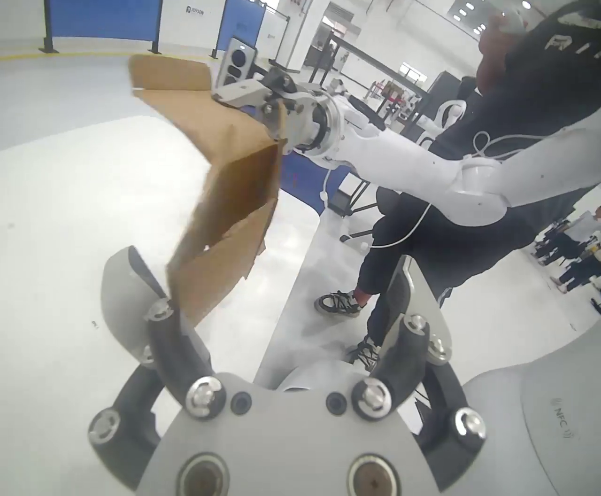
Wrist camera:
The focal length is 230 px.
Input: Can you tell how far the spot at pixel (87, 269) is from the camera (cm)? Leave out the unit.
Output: 30.5
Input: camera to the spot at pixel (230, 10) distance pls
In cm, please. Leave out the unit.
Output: 342.9
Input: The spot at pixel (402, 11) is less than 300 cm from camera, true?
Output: no
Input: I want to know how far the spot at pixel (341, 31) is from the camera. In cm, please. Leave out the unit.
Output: 524.3
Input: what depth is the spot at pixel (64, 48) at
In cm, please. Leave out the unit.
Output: 203.1
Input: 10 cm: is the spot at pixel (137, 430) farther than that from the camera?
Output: no
